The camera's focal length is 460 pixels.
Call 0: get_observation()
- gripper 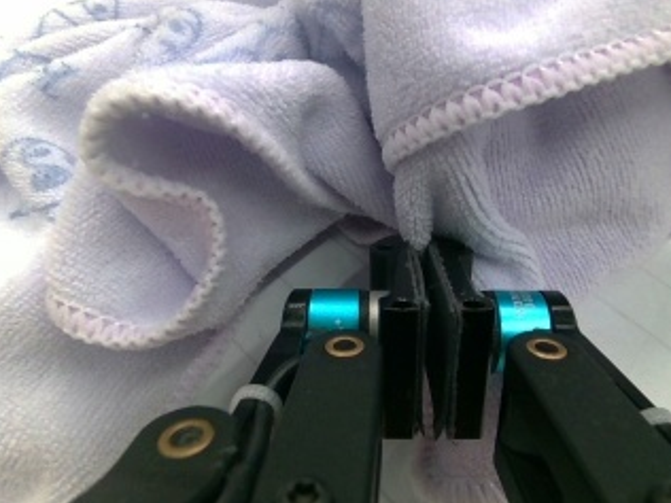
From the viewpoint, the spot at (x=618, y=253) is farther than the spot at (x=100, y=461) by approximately 3 cm.
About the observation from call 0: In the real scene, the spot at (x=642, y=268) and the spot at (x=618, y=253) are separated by 3 cm, point to point.
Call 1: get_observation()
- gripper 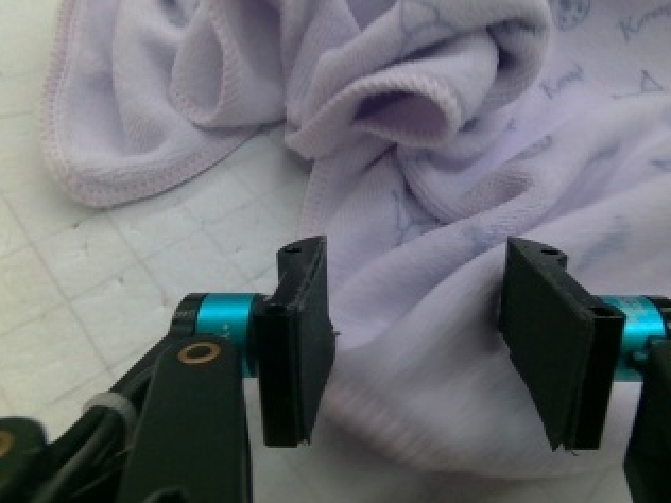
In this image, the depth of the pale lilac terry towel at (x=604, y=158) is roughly 15 cm.
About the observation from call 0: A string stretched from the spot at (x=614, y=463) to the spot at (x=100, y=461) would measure 8 cm.
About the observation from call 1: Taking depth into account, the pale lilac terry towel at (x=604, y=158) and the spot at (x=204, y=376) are 15 cm apart.
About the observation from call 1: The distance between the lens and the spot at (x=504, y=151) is 16 cm.
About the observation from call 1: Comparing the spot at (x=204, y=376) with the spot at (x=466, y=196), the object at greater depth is the spot at (x=466, y=196).
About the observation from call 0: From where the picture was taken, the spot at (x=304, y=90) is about 9 cm away.
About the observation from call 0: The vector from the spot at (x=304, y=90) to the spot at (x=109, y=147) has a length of 4 cm.
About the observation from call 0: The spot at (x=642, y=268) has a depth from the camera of 13 cm.
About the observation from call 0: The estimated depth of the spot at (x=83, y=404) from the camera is 8 cm.
